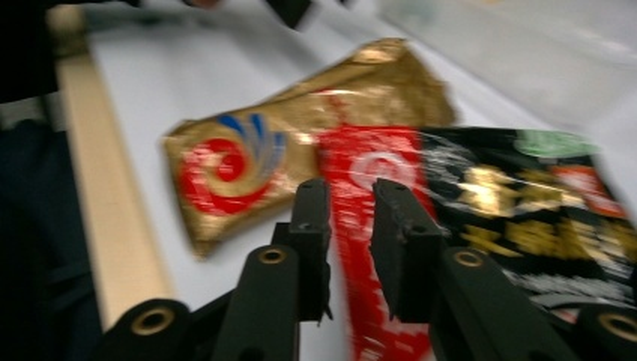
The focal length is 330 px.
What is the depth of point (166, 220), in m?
0.183
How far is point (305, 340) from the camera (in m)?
0.142
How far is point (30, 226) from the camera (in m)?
0.214
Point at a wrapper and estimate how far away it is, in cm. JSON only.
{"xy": [242, 154], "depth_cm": 17.2}
